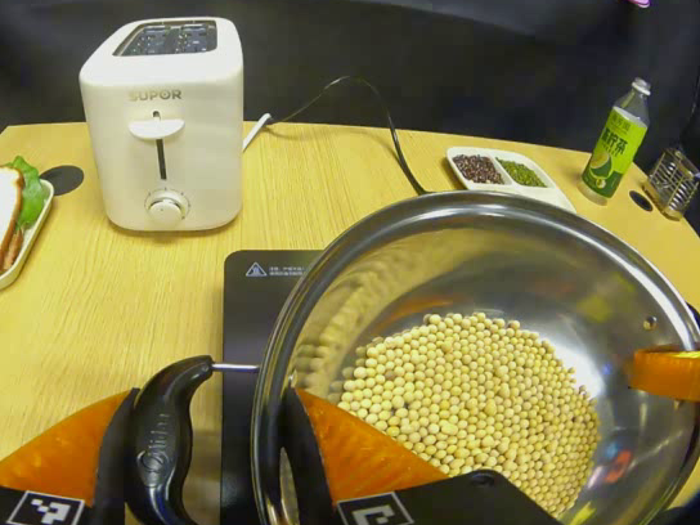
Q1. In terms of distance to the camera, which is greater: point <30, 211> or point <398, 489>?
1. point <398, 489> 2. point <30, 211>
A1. 2

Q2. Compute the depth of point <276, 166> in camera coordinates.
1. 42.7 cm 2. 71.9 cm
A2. 1

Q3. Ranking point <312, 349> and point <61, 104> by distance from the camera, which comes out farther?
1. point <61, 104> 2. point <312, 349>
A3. 1

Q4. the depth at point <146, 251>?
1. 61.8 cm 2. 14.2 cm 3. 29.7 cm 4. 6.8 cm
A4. 3

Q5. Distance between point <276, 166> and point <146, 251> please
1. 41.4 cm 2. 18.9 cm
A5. 2

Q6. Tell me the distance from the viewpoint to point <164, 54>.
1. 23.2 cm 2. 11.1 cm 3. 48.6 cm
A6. 1

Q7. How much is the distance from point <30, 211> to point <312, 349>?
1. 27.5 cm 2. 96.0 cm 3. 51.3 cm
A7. 1

